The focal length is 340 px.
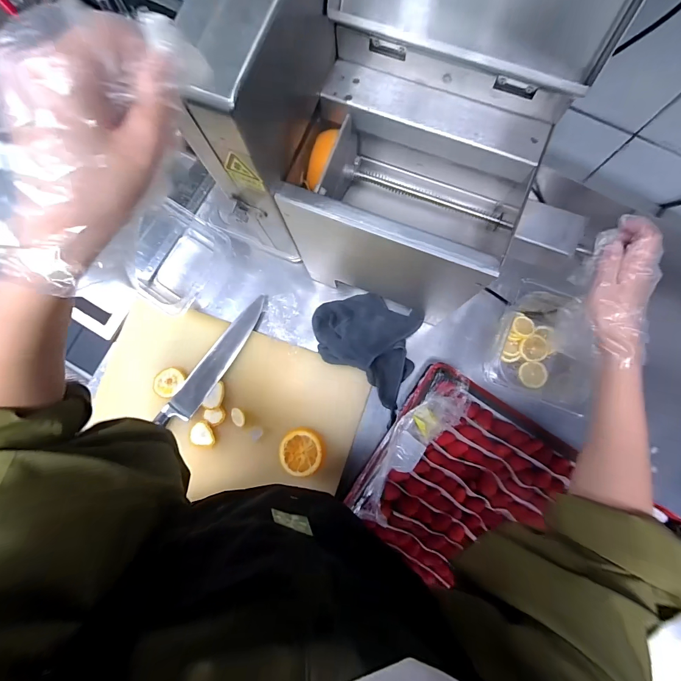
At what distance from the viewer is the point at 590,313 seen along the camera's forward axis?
374mm

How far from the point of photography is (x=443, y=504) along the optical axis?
1.721 ft

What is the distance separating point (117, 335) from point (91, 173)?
563 millimetres

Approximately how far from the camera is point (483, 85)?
32.8cm

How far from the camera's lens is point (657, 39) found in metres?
0.38

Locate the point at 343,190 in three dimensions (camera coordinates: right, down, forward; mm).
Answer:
(4, -201, 460)

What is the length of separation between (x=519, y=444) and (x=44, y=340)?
0.59 m

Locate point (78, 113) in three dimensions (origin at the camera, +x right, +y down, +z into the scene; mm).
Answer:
(-120, -104, 157)

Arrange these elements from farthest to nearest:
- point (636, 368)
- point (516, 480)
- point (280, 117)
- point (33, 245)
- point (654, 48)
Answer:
point (516, 480), point (654, 48), point (636, 368), point (280, 117), point (33, 245)

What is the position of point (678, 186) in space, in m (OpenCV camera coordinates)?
(0.488, -0.223, 0.495)

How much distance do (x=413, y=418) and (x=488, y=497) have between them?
0.17 metres

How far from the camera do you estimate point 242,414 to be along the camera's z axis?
1.930ft

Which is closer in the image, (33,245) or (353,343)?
(33,245)

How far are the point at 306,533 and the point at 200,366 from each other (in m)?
0.40

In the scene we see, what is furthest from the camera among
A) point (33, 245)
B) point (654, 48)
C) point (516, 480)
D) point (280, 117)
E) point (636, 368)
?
point (516, 480)

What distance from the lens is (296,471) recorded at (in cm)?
55.0

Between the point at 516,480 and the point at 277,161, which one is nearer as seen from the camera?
the point at 277,161

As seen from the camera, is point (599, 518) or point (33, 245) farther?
point (599, 518)

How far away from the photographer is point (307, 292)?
70.1 centimetres

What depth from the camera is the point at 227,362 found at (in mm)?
601

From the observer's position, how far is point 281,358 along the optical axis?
60.2cm

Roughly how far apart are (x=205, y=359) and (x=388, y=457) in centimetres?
34.9

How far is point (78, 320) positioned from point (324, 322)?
0.42m
